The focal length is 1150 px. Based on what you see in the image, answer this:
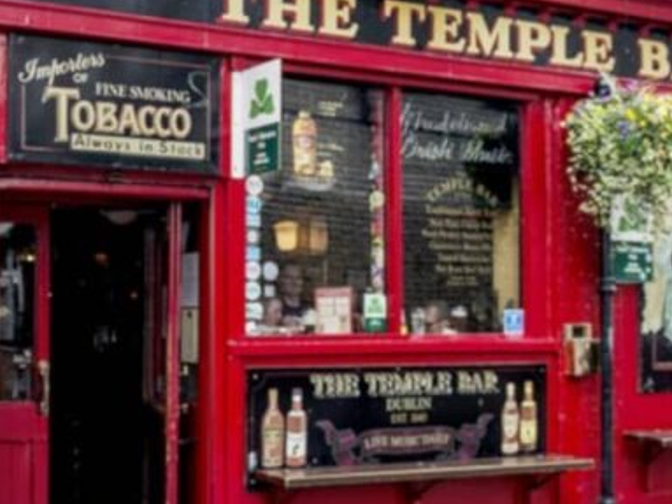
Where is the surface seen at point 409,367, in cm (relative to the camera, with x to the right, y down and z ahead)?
(50, 82, 826)

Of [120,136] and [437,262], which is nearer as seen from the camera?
[120,136]

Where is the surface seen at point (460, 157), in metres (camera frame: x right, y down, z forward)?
(0.91, -0.71, 8.92)

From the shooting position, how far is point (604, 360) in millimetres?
9218

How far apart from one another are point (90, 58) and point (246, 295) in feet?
6.04

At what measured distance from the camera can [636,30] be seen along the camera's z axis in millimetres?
9882

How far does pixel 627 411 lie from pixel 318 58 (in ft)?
12.8

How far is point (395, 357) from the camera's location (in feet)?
26.9

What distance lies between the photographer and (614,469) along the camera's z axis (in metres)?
9.36

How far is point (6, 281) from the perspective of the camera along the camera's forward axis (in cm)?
763

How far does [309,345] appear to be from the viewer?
7764 mm

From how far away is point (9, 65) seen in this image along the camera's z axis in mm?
6712

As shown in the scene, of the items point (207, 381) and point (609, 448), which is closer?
point (207, 381)

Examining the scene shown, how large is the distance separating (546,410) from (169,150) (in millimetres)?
3675

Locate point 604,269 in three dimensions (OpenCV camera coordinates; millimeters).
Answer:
(2033, 140, 9251)

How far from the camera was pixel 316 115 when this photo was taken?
8147mm

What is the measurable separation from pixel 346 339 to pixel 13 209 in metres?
2.46

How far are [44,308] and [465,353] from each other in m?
3.08

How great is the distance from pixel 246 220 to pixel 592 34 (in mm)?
3605

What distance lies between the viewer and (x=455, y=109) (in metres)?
8.89

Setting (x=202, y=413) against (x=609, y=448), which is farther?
(x=609, y=448)
